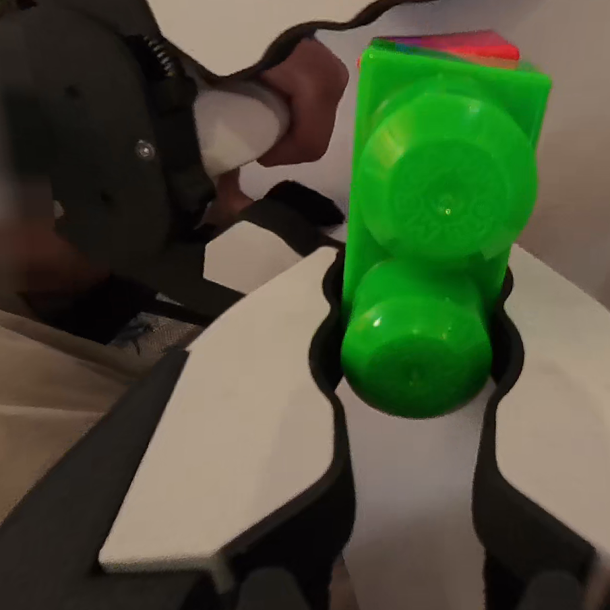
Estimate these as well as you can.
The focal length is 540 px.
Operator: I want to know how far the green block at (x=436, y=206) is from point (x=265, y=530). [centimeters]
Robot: 5
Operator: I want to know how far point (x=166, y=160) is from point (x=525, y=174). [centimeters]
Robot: 12
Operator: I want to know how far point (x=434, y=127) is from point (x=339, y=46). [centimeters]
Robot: 30
